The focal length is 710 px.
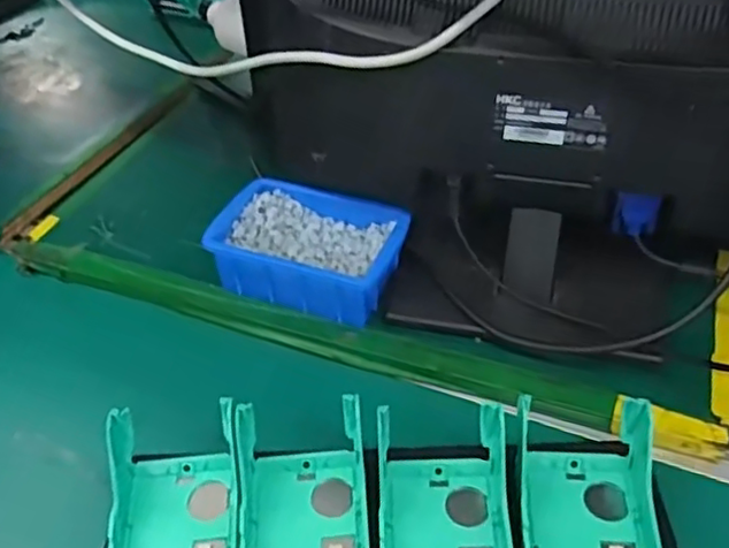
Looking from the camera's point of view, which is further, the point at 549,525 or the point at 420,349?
the point at 420,349

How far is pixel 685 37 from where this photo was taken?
1.467 ft

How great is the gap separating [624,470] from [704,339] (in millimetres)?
138

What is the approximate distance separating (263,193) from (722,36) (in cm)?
35.8

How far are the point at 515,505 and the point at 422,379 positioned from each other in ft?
0.420

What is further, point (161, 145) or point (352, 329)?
point (161, 145)

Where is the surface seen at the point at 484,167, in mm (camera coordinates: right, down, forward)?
(88, -78, 520)

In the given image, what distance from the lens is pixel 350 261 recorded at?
0.571 meters

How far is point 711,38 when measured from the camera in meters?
0.442

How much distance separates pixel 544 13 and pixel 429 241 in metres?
0.196

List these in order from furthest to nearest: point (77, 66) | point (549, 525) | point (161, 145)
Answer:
point (77, 66) → point (161, 145) → point (549, 525)

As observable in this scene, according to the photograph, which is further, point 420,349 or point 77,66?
point 77,66

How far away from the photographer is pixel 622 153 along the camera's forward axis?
50.2cm

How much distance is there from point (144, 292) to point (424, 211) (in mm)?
241

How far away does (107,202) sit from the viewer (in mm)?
693

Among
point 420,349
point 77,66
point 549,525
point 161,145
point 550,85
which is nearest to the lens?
point 549,525

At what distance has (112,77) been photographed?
0.903 meters

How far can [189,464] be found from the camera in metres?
0.471

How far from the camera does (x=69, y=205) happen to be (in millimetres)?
696

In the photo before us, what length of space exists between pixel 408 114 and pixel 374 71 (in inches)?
1.58

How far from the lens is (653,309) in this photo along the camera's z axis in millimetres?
545

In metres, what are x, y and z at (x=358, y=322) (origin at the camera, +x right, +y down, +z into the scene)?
(-0.005, 0.038, 0.553)

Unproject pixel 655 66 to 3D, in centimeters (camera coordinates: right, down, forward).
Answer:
(18.7, -13.3, 45.7)
